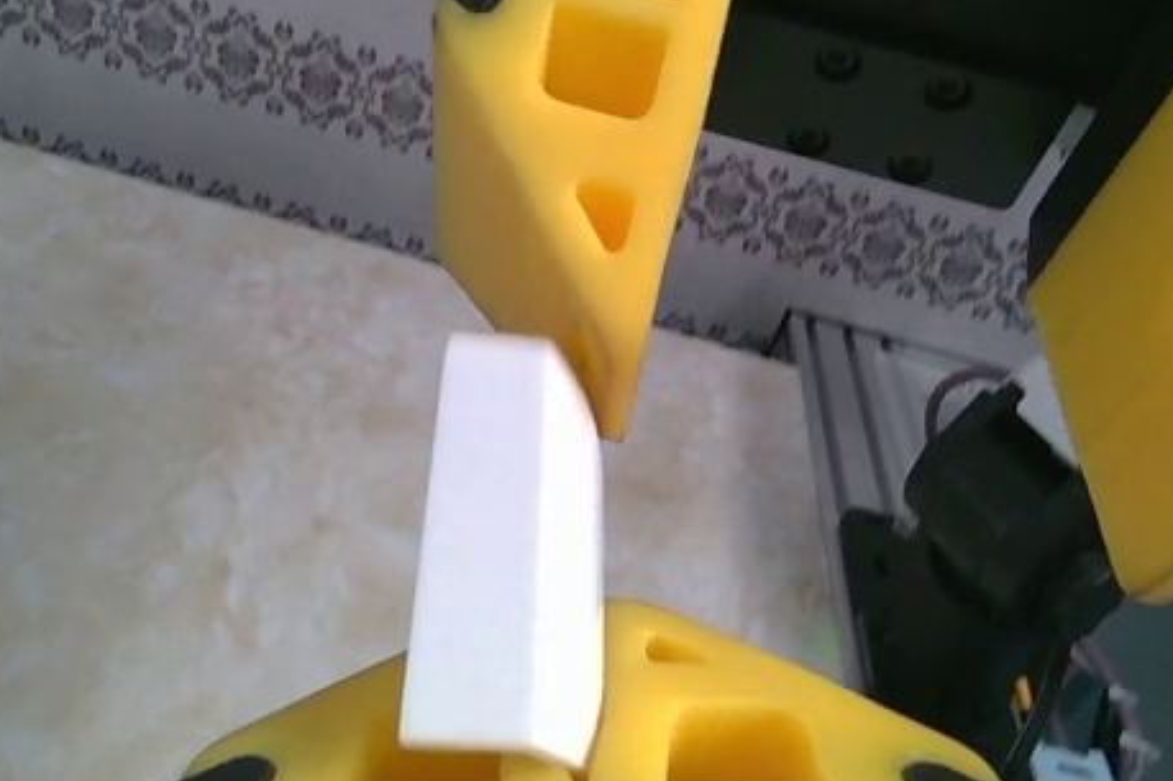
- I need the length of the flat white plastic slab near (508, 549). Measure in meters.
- 0.030 m
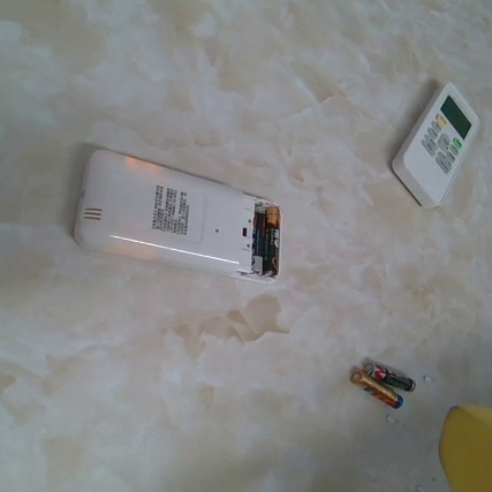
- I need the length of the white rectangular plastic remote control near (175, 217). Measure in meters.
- 0.125 m
